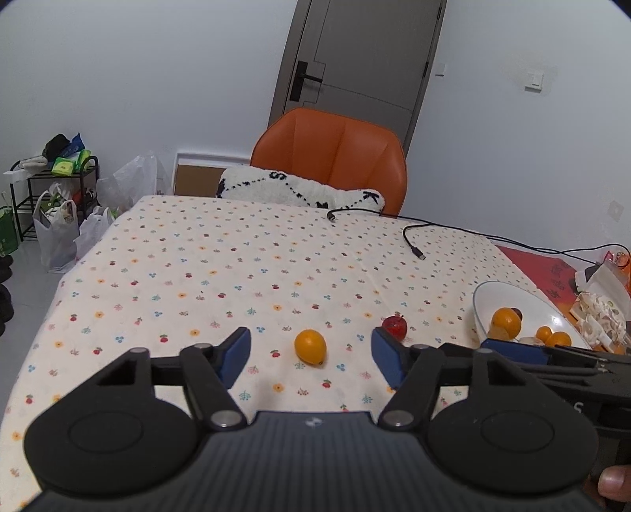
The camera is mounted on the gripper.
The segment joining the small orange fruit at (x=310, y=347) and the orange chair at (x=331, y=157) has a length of 31.5 inches.
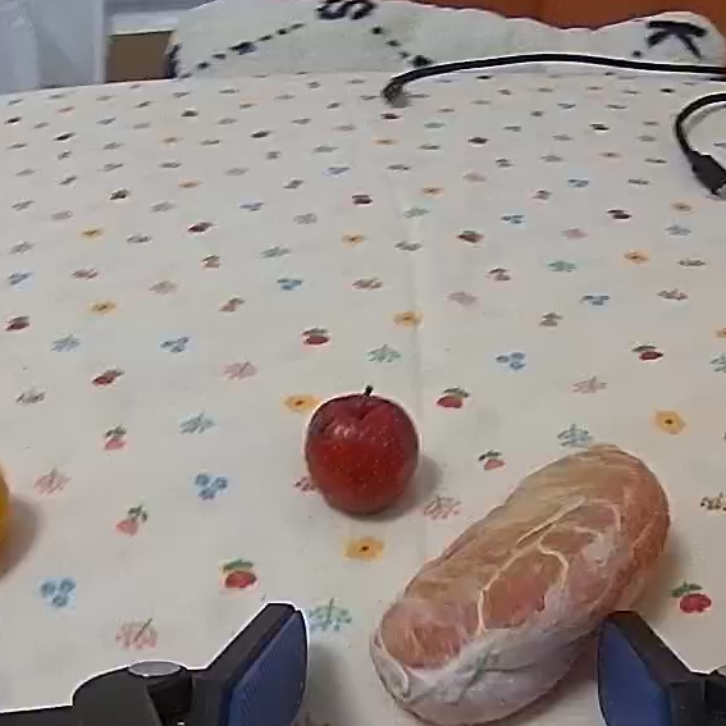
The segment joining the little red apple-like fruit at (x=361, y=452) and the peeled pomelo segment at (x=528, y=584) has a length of 2.2 inches.
